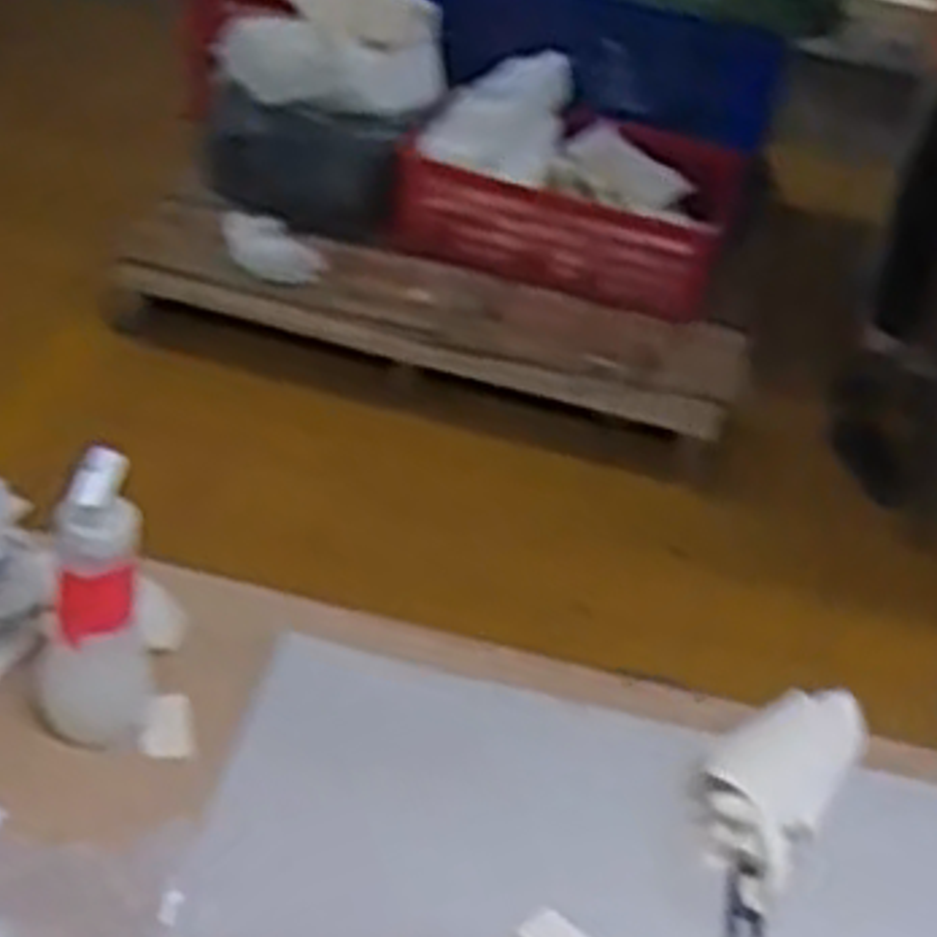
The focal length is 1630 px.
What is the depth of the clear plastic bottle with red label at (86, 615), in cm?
105.5
